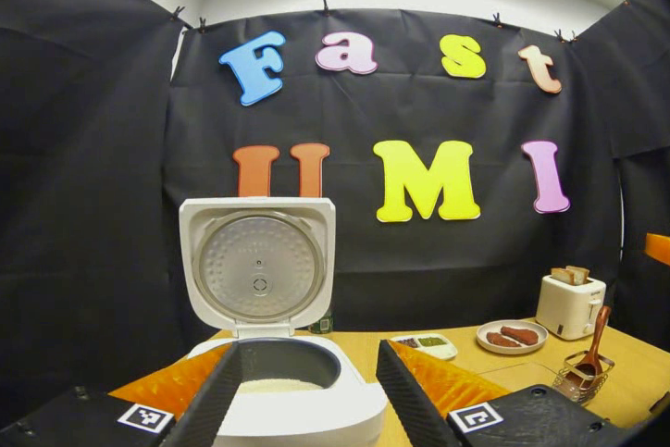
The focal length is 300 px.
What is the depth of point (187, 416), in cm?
6.8
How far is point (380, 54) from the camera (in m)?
0.87
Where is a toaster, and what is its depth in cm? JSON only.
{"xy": [557, 297], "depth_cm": 52.2}
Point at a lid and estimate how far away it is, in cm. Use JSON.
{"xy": [257, 239], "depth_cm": 40.6}
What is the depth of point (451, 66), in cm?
83.2
